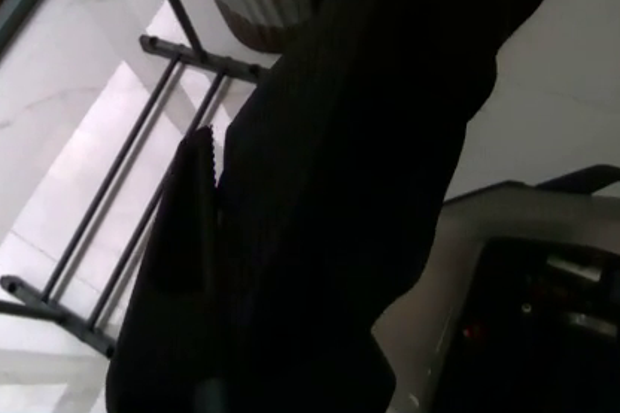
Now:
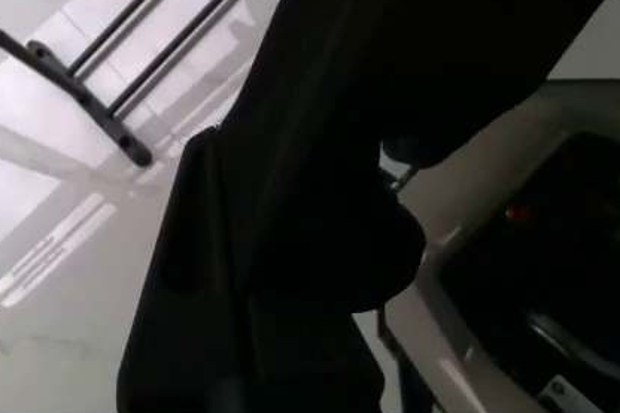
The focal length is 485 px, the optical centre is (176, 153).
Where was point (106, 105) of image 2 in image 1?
[85, 318]
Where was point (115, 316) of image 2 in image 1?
out of view
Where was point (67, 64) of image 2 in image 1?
[41, 289]
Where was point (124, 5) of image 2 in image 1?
[79, 219]
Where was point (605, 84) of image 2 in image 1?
[494, 189]
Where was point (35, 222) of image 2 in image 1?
out of view
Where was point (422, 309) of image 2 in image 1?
out of view
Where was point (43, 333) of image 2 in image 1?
out of view
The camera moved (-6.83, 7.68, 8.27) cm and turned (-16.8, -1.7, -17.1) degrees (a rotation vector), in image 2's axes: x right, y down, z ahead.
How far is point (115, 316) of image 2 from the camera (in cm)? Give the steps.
In image 1: out of view, so can't triangulate
Depth by eye ≈ 89.9 cm
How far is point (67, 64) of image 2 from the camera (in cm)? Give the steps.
In image 1: (41, 289)
Lens distortion: small
With the camera's turn undone = (41, 289) rotated by (16.8, 1.7, 17.1) degrees = (47, 103)
Disparity in y = 103 - 64 = 39 px
Pixels from centre = 103 - 153 = -50 px
Depth = (focal length × move down - pixels from centre × move ahead) / disparity = (485 × 7.68 - (-50) × 8.27) / 39 = (3724.8 - (-413.5)) / 39 = 4138.3 / 39 = 106.1 cm
